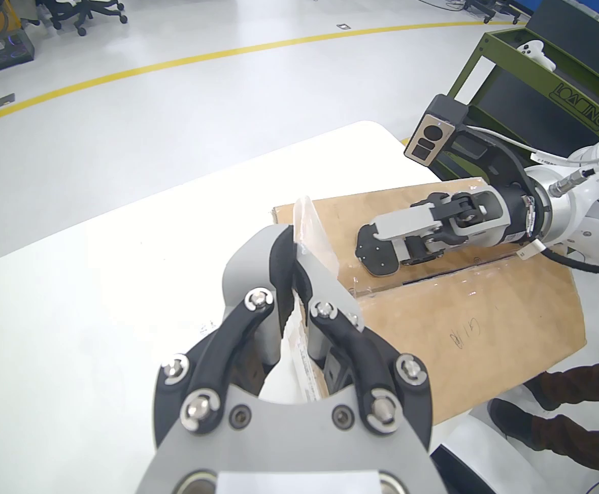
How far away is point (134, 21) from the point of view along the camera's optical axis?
1.994 metres

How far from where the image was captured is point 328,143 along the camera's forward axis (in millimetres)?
579

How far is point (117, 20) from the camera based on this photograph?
1985 millimetres

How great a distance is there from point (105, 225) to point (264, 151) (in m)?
1.135

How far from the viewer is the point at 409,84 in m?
1.993

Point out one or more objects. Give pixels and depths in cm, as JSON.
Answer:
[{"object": "box", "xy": [460, 332], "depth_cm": 22.9}]

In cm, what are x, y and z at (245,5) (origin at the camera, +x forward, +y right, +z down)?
(235.7, -55.6, -251.3)

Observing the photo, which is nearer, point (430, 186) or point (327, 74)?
point (430, 186)

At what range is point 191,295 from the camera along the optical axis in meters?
0.381

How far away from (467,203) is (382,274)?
3.80 inches

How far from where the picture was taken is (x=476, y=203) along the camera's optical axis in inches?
8.21

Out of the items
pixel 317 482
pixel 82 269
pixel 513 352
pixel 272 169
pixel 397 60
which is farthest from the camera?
pixel 397 60

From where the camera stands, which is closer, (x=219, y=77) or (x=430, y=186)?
(x=430, y=186)

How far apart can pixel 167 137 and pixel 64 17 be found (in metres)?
1.977

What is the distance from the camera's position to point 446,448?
0.566m

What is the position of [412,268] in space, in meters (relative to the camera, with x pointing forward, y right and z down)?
(0.259, 0.120, 0.023)

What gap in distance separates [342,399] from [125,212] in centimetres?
50.4

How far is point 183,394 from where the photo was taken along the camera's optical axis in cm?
6.5
